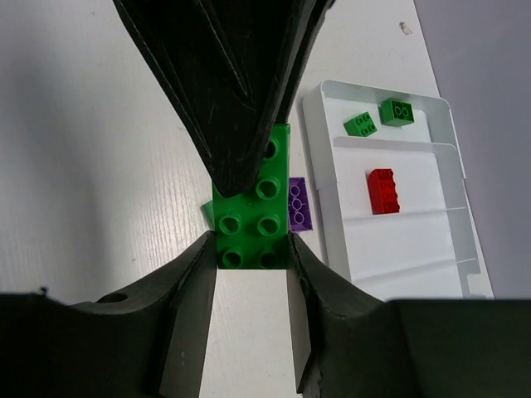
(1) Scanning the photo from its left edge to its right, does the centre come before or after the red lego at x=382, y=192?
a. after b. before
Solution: b
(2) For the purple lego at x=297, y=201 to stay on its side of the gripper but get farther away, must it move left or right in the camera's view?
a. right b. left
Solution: a
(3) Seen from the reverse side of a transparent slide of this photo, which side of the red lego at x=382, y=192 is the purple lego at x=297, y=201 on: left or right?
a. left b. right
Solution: b
